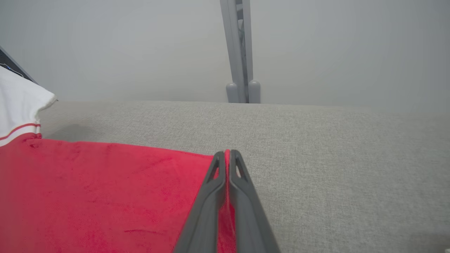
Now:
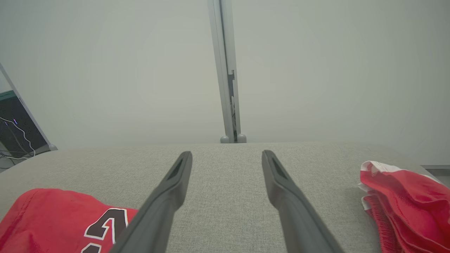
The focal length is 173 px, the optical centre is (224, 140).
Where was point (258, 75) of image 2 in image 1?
out of view
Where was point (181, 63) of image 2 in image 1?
out of view
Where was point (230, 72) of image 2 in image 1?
out of view
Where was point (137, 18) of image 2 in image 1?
out of view
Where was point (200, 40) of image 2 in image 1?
out of view
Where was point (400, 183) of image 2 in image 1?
out of view
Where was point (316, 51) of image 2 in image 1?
out of view
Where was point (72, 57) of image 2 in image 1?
out of view
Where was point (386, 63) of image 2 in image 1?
out of view
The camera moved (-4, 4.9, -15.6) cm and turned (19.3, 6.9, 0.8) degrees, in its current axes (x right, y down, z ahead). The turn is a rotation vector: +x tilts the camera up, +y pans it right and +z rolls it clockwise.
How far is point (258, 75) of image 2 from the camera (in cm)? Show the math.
Match in image 1: out of view, so can't triangulate
Depth ≈ 63.1 cm
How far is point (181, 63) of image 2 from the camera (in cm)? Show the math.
Match in image 1: out of view, so can't triangulate
Depth ≈ 64.5 cm
